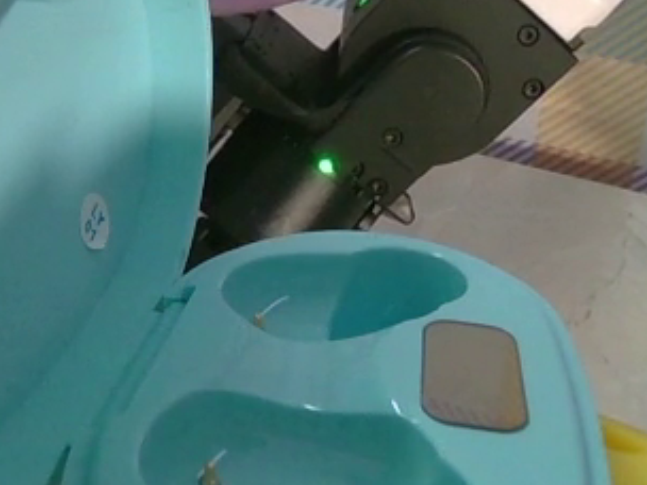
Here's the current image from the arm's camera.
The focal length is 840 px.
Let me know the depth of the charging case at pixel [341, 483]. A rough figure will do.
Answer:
About 68 millimeters from the camera.
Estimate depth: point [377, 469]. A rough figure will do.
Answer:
That's 68 millimeters.
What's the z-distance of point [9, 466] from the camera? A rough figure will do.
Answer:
Somewhere near 66 millimeters.
